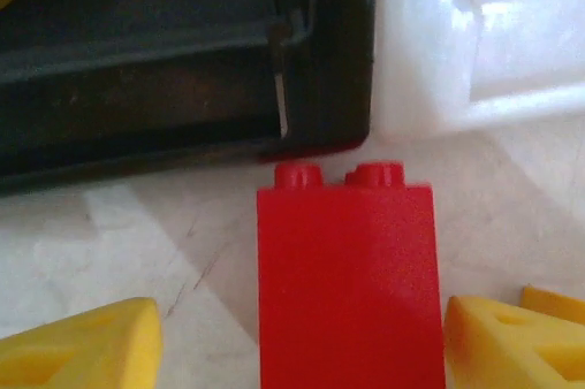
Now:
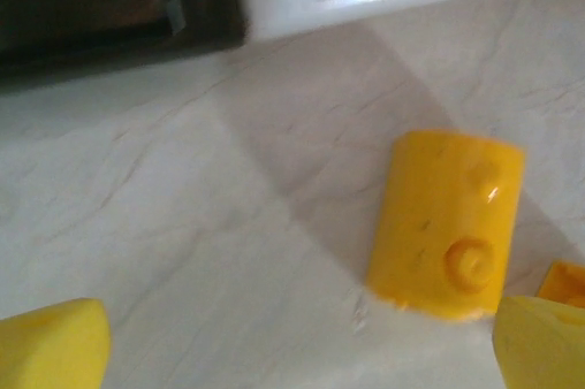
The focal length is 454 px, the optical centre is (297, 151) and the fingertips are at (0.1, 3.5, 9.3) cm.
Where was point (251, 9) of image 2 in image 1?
[381, 109]
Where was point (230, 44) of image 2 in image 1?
[345, 146]
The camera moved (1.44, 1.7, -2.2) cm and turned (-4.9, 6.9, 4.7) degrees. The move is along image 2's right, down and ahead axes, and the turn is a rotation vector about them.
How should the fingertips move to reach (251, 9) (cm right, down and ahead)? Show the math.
Match in image 1: (381, 109)
Lens distortion: small
Without the rotation = (381, 109) rotated by (4.9, -6.9, -4.7) degrees = (321, 66)
Shift in x = 321 - 251 = 70 px
Pixels from centre = 321 - 297 = 24 px
Depth = (focal length · move right - pixels from centre · move ahead) / shift = (454 · 1.44 - 24 · (-2.2)) / 70 = (653.76 - (-52.8)) / 70 = 706.56 / 70 = 10.1 cm
Right of the camera = (x - centre x) · depth / focal length = (251 - 297) · 10.1 / 454 = -1.0 cm
Down from the camera = (y - centre y) · depth / focal length = (9 - 151) · 10.1 / 454 = -3.2 cm
From the fingertips = (right, down, depth) - fingertips = (-1.0, -3.2, 10.1) - (0.1, 3.5, 9.3) = (-1.1, -6.7, 0.8) cm
Between the fingers? no
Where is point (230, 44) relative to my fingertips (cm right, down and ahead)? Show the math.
Match in image 1: (345, 146)
Lens distortion: small
Without the rotation = (345, 146) rotated by (4.9, -6.9, -4.7) degrees = (288, 105)
Shift in y = 105 - 44 = 61 px
Pixels from centre = 105 - 151 = -46 px
Depth = (focal length · move down - pixels from centre · move ahead) / shift = (454 · 1.7 - (-46) · (-2.2)) / 61 = (771.8 - 101.2) / 61 = 670.6 / 61 = 11.0 cm
Right of the camera = (x - centre x) · depth / focal length = (230 - 297) · 11.0 / 454 = -1.6 cm
Down from the camera = (y - centre y) · depth / focal length = (44 - 151) · 11.0 / 454 = -2.6 cm
From the fingertips = (right, down, depth) - fingertips = (-1.6, -2.6, 11.0) - (0.1, 3.5, 9.3) = (-1.7, -6.1, 1.7) cm
Between the fingers? no
